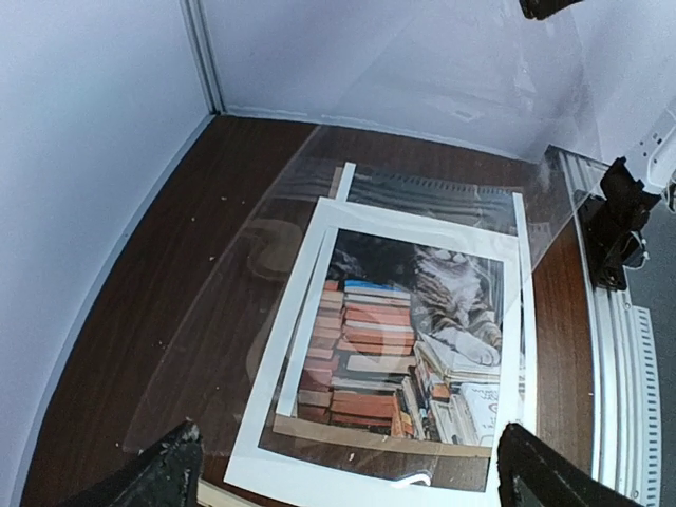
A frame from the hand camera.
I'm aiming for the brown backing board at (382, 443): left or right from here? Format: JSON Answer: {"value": "right"}
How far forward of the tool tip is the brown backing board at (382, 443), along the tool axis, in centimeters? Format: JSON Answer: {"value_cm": 17.3}
